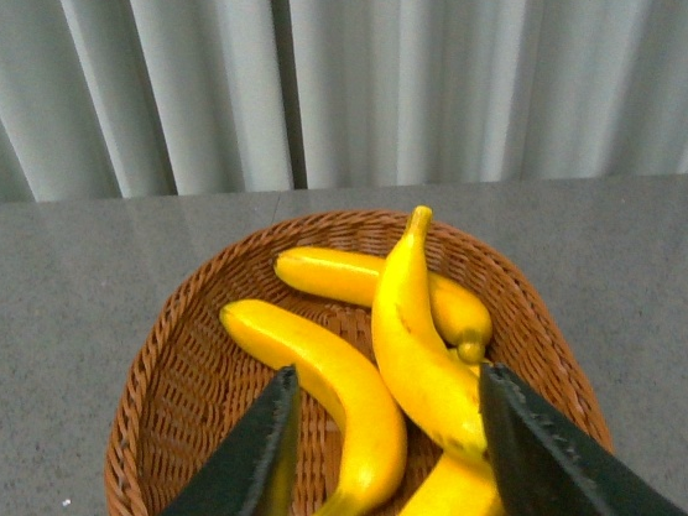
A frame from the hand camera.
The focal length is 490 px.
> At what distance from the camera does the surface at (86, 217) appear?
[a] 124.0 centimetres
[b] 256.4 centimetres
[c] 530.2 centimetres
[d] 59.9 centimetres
d
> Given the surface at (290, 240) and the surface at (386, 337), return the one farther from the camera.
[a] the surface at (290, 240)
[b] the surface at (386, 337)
a
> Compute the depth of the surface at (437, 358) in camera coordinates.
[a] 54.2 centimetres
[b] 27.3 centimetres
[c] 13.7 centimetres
b
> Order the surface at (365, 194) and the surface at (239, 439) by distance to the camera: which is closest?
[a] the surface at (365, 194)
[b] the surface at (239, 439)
b
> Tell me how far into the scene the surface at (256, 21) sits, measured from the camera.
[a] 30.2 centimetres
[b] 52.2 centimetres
b
